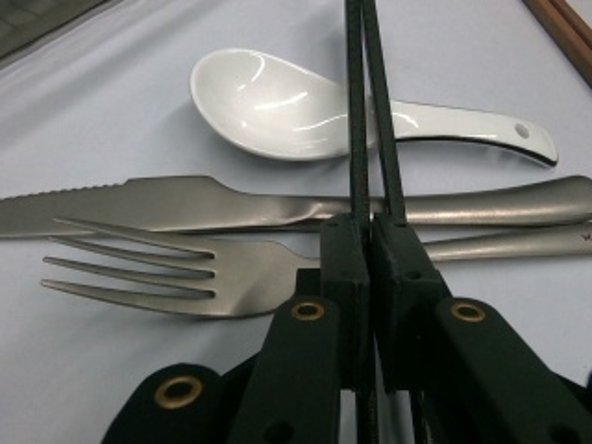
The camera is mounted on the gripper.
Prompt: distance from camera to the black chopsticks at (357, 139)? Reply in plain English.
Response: From where the picture was taken, the black chopsticks at (357, 139) is about 11.3 cm away.

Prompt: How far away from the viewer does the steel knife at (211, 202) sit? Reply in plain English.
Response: The range from the camera to the steel knife at (211, 202) is 12.8 cm.

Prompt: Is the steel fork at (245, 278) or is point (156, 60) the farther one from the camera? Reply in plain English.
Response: Out of the steel fork at (245, 278) and point (156, 60), the one further from the camera is point (156, 60).

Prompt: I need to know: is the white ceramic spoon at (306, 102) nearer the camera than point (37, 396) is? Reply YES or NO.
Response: NO

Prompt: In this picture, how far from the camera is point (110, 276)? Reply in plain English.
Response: The distance from the camera to point (110, 276) is 11.7 cm.

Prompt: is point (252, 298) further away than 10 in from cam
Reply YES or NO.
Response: NO

